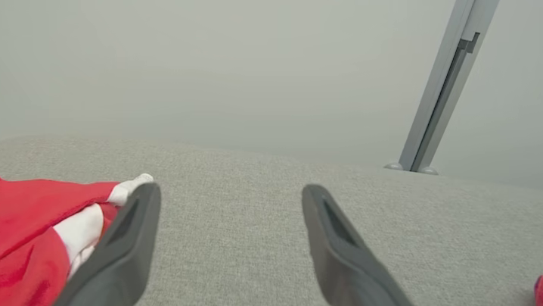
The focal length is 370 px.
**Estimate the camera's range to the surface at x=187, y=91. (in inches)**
Roughly 27.6 in from the viewpoint.

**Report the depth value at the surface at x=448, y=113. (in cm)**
Its depth is about 71.0 cm.

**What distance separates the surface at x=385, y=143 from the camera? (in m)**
Depth: 0.734 m.

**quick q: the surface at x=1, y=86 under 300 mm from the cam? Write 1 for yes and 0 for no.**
0

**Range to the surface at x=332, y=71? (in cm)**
Estimated at 67.5 cm.

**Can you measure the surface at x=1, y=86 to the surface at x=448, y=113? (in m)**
Somewhere around 0.876 m.

